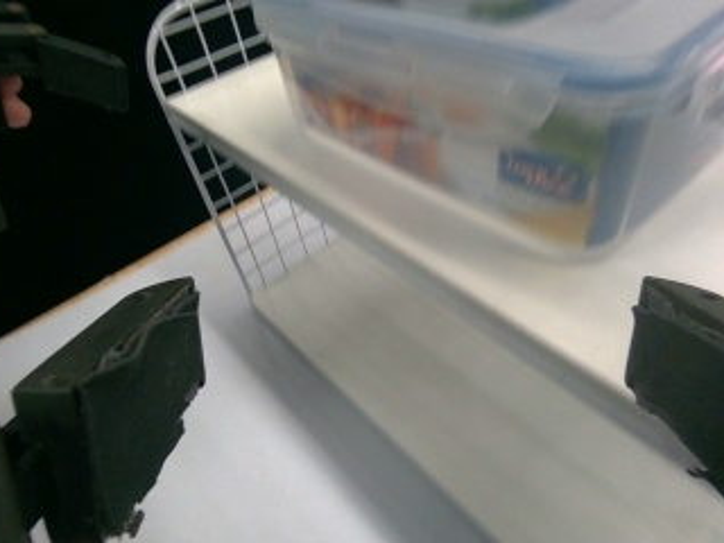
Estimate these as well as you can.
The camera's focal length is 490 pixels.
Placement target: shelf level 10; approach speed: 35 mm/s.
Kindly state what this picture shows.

The picture shows a robot gripper's view of a clear plastic container on a white two-level shelf with a wire-grid side.

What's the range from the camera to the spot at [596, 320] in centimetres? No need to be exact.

Roughly 14cm

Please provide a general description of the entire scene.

A clear plastic container with a blue-rimmed lid and a colourful printed label rests on the upper level of a white shelf with a wire-grid side. The shelf stands on a white surface against a dark background, and dark, worn gripper jaws appear at the left and right edges. Part of another dark mechanical device is visible at the upper left.

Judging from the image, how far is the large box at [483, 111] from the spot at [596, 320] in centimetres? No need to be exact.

Roughly 7cm

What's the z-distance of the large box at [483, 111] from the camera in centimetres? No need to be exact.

Roughly 15cm

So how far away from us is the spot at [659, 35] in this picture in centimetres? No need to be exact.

Roughly 12cm

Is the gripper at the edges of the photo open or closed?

The gripper is open.

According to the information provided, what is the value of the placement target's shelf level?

Shelf level 10.

